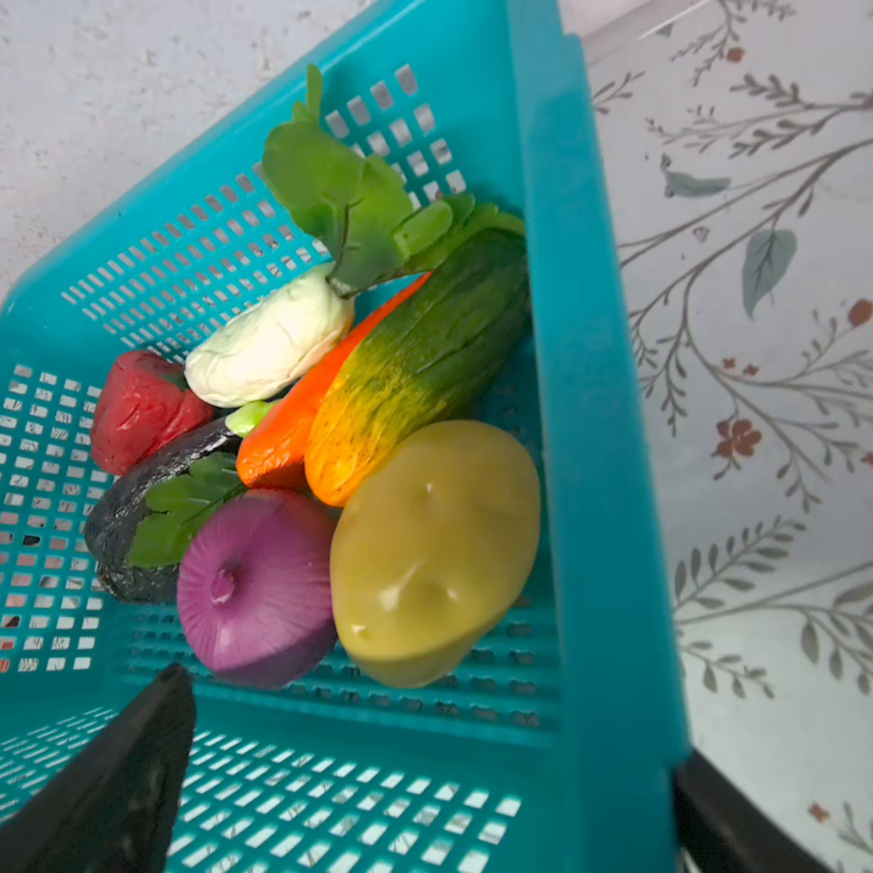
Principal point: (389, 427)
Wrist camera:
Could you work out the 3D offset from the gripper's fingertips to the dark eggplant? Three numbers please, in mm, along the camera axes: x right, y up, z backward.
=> (-124, -26, -149)
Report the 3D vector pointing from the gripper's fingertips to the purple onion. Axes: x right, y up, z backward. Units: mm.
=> (-46, -1, -78)
